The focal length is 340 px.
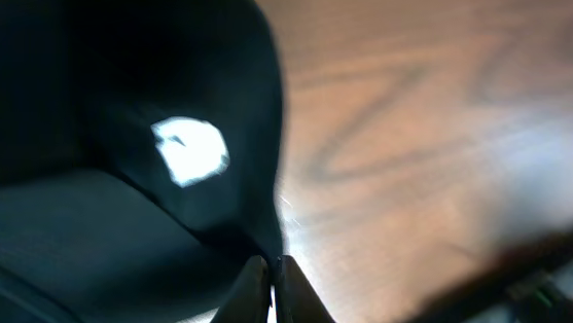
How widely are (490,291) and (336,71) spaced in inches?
9.73

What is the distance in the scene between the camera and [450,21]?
0.227 metres

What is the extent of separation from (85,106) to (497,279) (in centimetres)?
35.8

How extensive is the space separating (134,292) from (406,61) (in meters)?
0.218

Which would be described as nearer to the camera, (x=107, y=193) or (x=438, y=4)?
(x=107, y=193)

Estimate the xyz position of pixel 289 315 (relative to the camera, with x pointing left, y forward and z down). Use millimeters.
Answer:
(-1, 65, 30)

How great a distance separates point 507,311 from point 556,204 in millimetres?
111

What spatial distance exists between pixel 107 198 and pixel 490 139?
0.274 meters

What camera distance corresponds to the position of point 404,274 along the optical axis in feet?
0.890

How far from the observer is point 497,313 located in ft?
0.936

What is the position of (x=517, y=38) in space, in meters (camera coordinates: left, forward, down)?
(-0.172, 0.252, -0.092)

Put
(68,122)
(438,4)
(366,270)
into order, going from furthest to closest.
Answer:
1. (366,270)
2. (438,4)
3. (68,122)

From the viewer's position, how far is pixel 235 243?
199 millimetres

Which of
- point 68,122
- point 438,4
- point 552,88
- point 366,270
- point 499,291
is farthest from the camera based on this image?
point 499,291

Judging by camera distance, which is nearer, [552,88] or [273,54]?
[273,54]

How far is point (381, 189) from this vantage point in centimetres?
24.2

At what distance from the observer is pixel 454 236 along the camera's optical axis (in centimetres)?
28.0

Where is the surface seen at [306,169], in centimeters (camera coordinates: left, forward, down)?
(-1.2, 21.7, 0.5)

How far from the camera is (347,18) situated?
20.1 centimetres

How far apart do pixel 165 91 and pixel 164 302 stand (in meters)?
0.117

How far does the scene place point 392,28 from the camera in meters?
0.213

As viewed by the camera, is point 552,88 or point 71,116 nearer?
point 71,116

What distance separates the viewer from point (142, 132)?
17.0 centimetres
